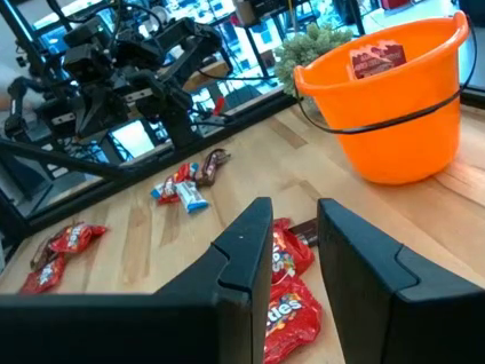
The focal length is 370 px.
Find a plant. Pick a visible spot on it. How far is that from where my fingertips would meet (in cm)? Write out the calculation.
Where the fingertips would meet: at (304, 219), depth ≈ 10.9 cm
Plant: at (301, 49), depth ≈ 59.8 cm
Forward = object depth - fingertip depth = 59.8 - 10.9 = 48.9 cm
Right of the fingertips ≈ 4.2 cm
Down from the fingertips ≈ -18.9 cm
Total distance = √(forward² + right² + down²) = √(48.9² + 4.2² + (-18.9)²) = 52.6 cm
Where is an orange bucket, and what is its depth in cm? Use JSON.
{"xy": [398, 153], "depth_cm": 35.4}
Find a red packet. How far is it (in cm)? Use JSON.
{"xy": [294, 308], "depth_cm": 29.6}
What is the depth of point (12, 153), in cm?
65.9
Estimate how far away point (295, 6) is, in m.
3.452
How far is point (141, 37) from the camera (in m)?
0.661
